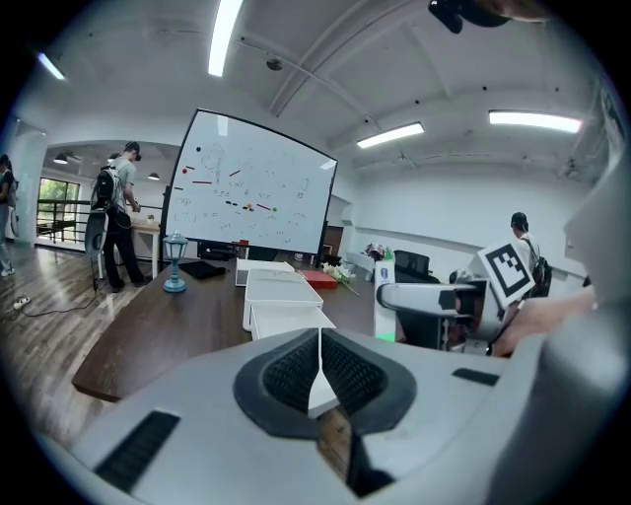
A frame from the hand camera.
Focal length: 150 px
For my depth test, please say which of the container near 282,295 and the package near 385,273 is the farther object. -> container
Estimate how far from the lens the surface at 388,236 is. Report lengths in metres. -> 3.337
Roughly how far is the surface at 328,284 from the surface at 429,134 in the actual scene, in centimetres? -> 328.2
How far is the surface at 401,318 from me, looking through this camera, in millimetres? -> 141
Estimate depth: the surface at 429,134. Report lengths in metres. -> 1.896
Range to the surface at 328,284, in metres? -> 0.748
